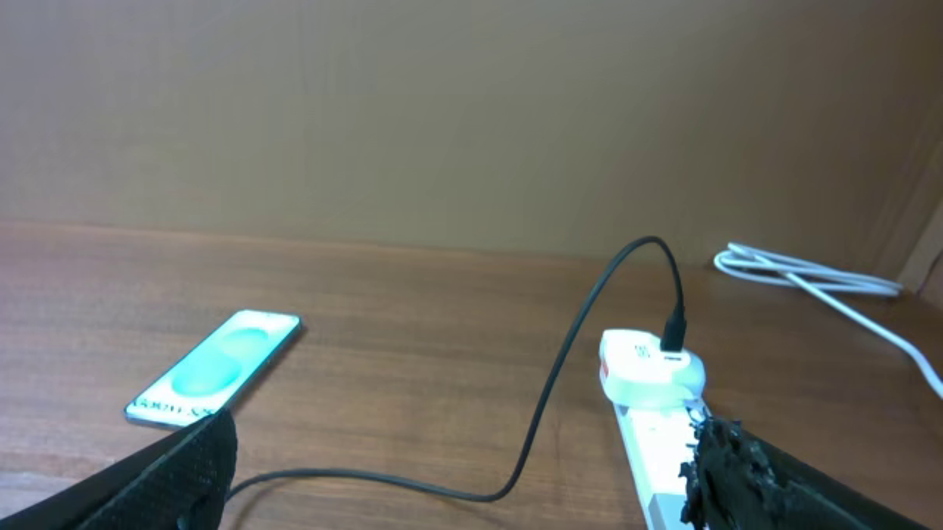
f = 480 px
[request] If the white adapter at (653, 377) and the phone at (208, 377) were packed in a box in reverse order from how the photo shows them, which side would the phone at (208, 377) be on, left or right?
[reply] Right.
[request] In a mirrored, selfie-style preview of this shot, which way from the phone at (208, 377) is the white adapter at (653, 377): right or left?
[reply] Left.
